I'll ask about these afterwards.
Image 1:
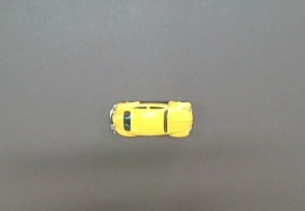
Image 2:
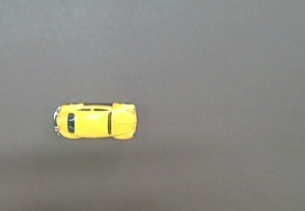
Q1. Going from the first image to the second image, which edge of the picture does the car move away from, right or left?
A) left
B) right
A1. B) right

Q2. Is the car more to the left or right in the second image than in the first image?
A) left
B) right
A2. A) left

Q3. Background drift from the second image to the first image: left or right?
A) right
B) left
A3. A) right

